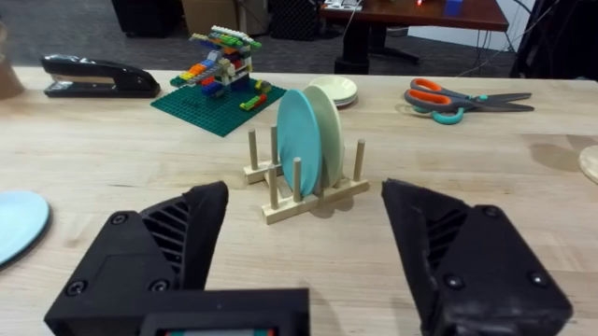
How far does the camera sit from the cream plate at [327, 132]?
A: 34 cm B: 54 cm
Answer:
A
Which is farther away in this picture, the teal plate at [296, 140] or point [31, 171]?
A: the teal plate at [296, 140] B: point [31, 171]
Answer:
B
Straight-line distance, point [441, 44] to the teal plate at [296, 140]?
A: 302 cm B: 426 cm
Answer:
A
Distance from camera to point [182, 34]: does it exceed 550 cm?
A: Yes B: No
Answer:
B
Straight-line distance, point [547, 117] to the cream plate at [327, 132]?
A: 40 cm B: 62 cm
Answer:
A
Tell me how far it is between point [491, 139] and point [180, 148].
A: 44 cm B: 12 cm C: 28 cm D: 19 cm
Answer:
A
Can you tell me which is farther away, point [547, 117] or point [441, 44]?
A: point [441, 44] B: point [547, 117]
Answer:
A
